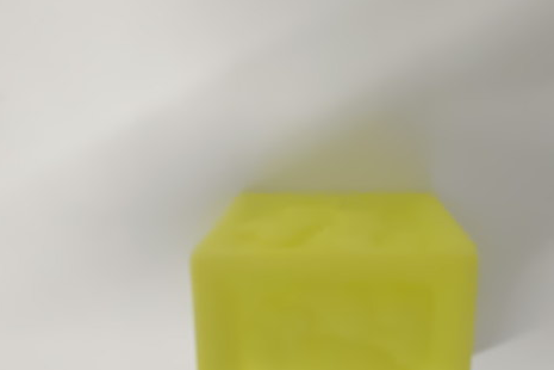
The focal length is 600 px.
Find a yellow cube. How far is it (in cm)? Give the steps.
Position in the image: (336, 298)
Opposite edges: (198, 344), (471, 344)
Apparent span = 471 - 198 = 273 px
True span ≈ 5.4 cm
Depth = focal length * true span / apparent span = 600 * 5.4 / 273 = 11.9 cm
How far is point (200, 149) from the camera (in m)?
0.160
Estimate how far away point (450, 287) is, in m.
0.116
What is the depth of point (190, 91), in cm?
15.6
